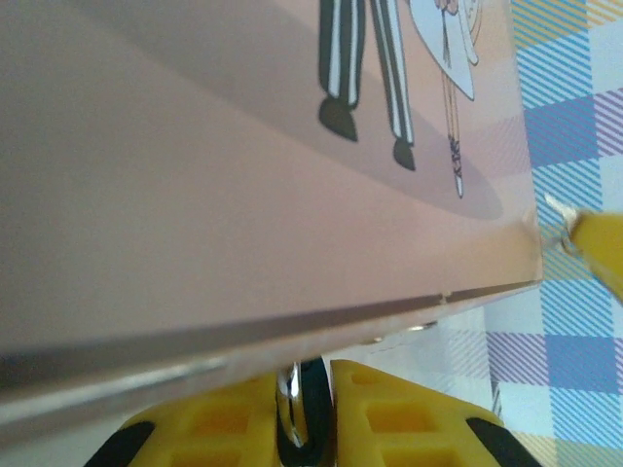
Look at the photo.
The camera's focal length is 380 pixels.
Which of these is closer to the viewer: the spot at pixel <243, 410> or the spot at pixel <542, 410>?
Out of the spot at pixel <243, 410> and the spot at pixel <542, 410>, closest to the camera is the spot at pixel <243, 410>.

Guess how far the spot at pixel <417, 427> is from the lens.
The spot at pixel <417, 427> sits 69 mm from the camera.

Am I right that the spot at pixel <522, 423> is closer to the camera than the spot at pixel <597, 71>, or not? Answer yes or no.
No

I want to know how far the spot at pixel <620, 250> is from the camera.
Relative to the camera, the spot at pixel <620, 250> sits at a depth of 164 mm.

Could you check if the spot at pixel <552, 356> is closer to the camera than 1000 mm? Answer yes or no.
Yes

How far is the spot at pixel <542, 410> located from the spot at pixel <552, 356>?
A straight line from the spot at pixel <542, 410> to the spot at pixel <552, 356> would be 96 mm long.

